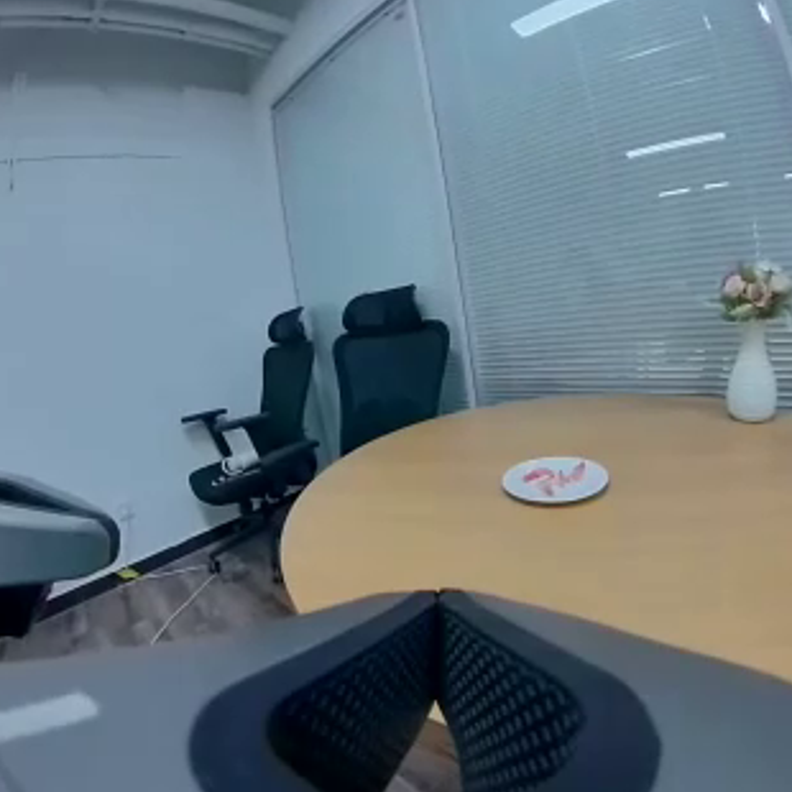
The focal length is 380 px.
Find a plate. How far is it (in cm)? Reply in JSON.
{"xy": [555, 481], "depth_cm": 54.4}
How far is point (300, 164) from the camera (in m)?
1.745
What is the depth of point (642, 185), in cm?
86.6
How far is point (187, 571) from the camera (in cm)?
164.6
